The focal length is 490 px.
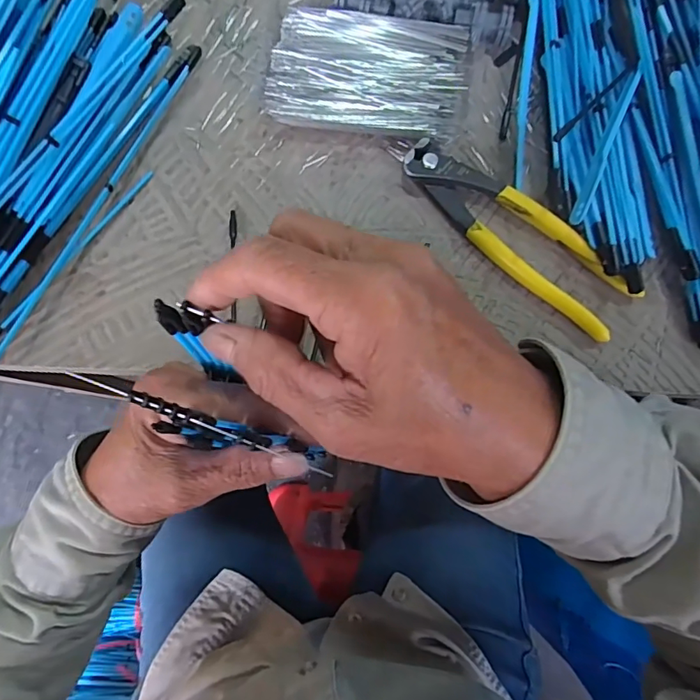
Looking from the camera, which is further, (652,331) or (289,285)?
(652,331)

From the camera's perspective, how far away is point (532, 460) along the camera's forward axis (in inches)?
6.09

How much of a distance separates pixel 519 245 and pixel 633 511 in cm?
19.1

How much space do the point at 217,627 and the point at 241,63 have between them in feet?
1.551

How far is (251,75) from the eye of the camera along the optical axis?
34.3 centimetres

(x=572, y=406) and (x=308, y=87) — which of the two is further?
(x=308, y=87)

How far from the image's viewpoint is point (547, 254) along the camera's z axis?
0.314 m

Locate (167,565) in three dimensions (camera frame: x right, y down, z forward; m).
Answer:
(-0.184, 0.217, 0.490)

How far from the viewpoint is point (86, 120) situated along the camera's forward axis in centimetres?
30.4

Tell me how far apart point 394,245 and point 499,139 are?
226 mm

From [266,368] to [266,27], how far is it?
1.003 feet

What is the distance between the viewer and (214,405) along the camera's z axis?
213 mm

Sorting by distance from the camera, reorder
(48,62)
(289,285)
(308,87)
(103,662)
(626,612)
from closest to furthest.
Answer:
1. (289,285)
2. (626,612)
3. (48,62)
4. (308,87)
5. (103,662)

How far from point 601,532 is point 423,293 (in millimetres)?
106

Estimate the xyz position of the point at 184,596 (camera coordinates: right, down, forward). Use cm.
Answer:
(-15.9, 23.8, 47.0)

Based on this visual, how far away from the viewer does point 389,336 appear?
0.447 feet

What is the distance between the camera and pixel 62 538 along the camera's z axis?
0.748 feet

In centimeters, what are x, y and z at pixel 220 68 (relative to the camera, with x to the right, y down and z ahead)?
(-9.1, -19.9, 34.4)

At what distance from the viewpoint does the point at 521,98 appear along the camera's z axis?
32.2 centimetres

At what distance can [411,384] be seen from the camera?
141mm

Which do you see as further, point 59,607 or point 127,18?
point 127,18

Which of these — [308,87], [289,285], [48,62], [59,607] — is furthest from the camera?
[308,87]

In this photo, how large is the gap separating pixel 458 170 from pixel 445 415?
217 mm
